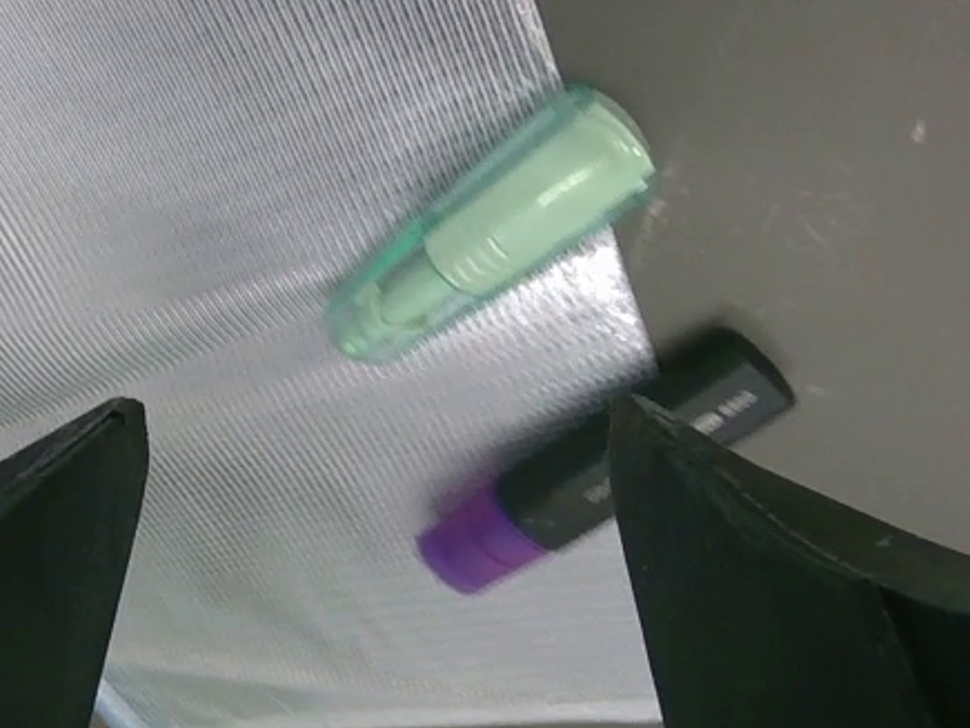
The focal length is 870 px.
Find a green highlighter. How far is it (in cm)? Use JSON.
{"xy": [575, 163], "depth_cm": 17.1}
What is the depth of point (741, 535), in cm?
9.3
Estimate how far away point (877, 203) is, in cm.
17.7
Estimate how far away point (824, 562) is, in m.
0.079
